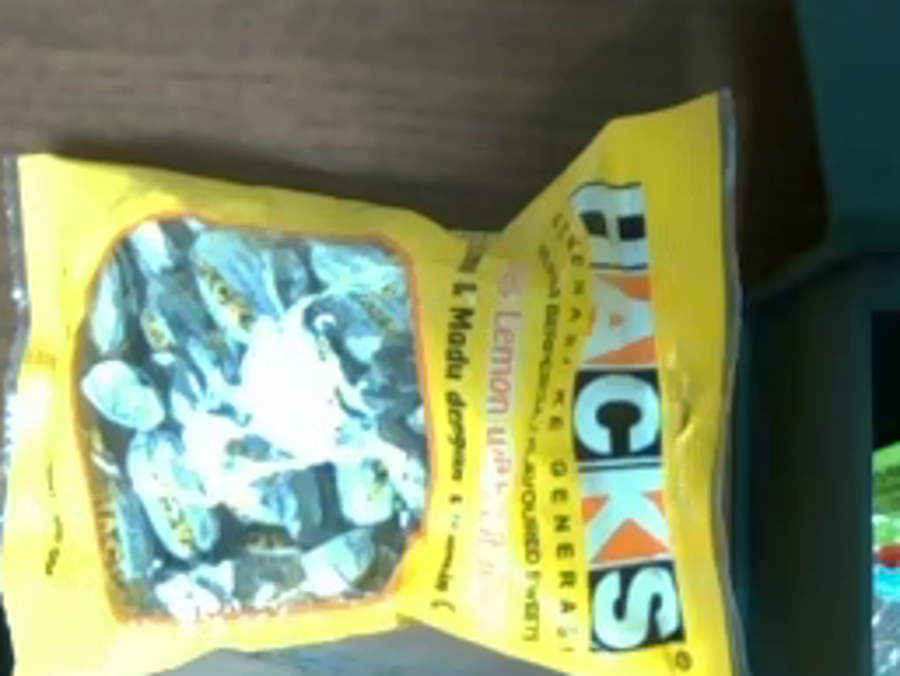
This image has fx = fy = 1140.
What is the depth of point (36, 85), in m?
0.27
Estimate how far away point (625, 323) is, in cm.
22.1
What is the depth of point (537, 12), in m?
0.27
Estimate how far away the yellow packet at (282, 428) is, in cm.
23.4
